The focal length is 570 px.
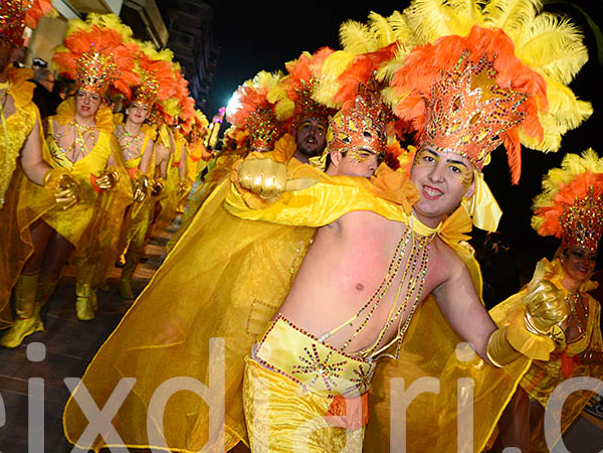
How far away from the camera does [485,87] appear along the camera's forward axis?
2.44 meters

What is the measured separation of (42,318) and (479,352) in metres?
5.14

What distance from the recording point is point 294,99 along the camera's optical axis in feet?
18.5

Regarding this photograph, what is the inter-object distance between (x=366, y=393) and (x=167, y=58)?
5.97m

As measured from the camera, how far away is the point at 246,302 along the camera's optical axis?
117 inches

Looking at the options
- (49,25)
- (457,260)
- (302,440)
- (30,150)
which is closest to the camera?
(302,440)

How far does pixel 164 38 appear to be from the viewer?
3245 centimetres

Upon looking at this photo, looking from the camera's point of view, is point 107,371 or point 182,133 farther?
point 182,133

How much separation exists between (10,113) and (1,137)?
189 mm

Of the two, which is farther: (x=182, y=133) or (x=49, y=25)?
(x=49, y=25)

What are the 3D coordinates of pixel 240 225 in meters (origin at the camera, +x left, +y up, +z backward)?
(0.30, 0.00, -2.92)

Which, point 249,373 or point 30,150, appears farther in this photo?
point 30,150

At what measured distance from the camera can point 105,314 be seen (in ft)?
23.0

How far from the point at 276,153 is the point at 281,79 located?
0.91 meters

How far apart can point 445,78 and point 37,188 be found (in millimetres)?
3984

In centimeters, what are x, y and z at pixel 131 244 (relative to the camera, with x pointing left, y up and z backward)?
(246, -25, -845)

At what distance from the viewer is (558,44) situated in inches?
95.3

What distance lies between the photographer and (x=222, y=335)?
116 inches

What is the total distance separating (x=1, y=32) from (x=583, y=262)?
14.6 feet

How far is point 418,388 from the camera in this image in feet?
10.4

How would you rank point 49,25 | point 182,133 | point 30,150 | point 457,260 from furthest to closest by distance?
point 49,25
point 182,133
point 30,150
point 457,260

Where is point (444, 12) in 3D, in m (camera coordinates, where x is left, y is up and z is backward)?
(-0.63, 0.94, -2.49)

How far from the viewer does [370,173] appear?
3265 millimetres
